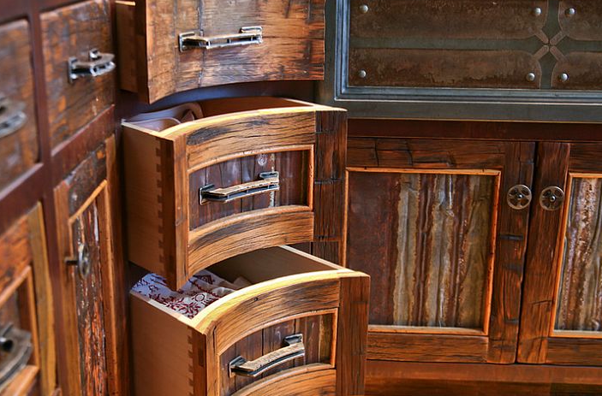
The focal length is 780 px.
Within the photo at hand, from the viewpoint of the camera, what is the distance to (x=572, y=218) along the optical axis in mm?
1580

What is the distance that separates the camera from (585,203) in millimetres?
1571

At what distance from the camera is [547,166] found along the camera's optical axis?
154 cm

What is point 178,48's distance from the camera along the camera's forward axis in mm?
1185

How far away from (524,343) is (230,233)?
735mm

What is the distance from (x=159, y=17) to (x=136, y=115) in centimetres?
21

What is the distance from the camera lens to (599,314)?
1.64 meters

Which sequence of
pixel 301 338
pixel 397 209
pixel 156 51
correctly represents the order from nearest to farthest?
pixel 156 51 < pixel 301 338 < pixel 397 209

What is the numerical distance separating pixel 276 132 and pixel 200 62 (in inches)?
6.7

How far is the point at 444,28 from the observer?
4.89 ft

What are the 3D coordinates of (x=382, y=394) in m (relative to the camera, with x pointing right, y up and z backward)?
(0.19, -0.46, -1.80)

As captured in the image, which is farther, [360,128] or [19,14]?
[360,128]

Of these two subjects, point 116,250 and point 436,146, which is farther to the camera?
point 436,146

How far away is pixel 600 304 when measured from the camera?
5.35 feet

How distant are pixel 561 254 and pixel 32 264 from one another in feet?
3.70

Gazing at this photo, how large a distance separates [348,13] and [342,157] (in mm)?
296

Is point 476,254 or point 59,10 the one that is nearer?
point 59,10

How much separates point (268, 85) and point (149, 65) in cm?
43

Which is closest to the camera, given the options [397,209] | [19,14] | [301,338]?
[19,14]

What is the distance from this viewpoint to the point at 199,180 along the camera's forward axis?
1.21 metres

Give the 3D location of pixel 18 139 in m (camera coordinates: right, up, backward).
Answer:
(-0.28, 0.06, -0.78)

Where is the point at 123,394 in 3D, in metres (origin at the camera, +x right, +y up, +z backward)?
(-0.28, -0.32, -1.24)

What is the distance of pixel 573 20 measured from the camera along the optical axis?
148 cm
